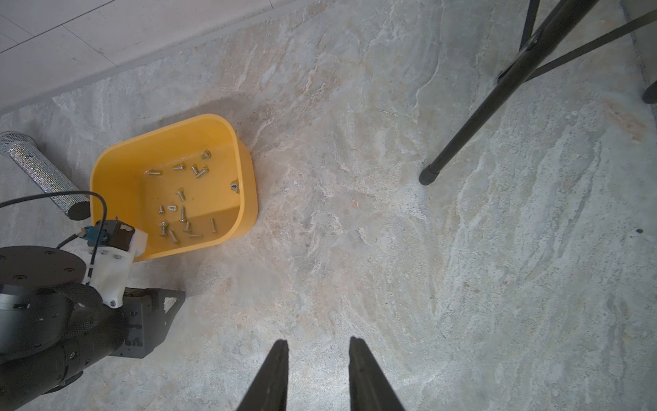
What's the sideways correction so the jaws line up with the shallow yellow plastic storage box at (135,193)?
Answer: 32.0 cm to the left
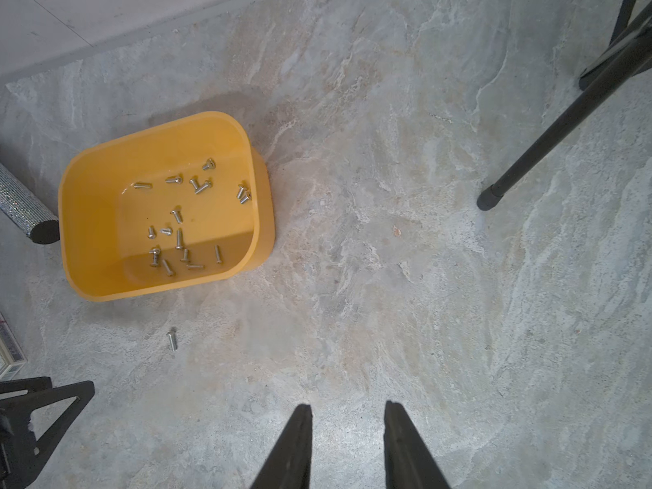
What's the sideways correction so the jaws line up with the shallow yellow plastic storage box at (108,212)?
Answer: 32.3 cm to the left
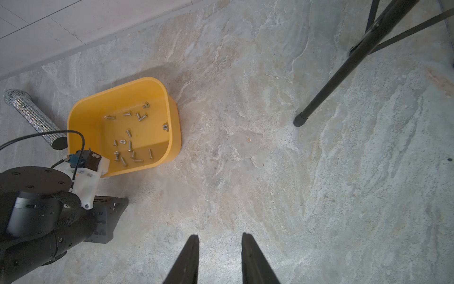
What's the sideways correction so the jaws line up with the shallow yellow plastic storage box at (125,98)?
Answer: 21.8 cm to the left
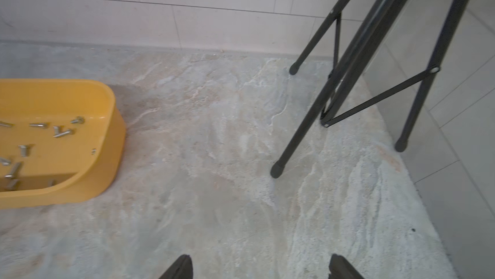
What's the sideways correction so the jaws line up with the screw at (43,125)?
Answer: 35.0 cm to the left
